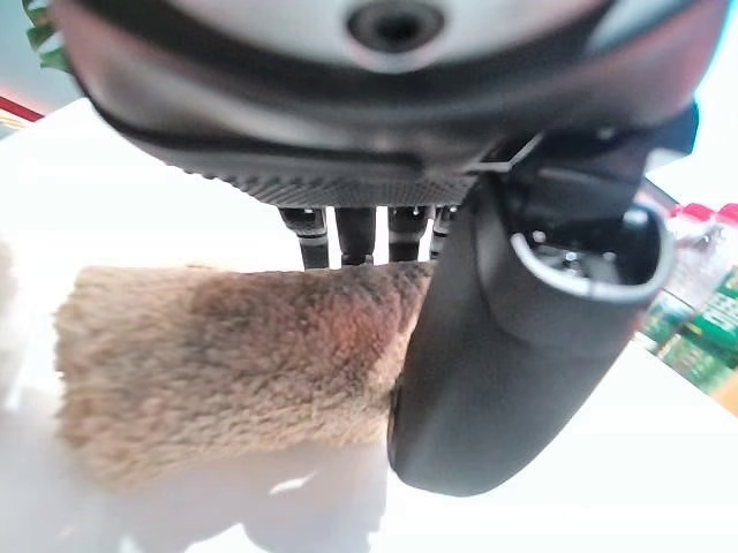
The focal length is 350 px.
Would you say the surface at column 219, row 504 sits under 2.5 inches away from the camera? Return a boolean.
False
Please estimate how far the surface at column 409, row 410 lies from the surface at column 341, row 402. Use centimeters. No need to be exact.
roughly 3 centimeters
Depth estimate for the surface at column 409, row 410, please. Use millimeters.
The surface at column 409, row 410 sits about 90 millimeters away.
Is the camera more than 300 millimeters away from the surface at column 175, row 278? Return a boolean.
False
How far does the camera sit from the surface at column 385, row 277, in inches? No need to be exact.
The camera is 5 inches from the surface at column 385, row 277.
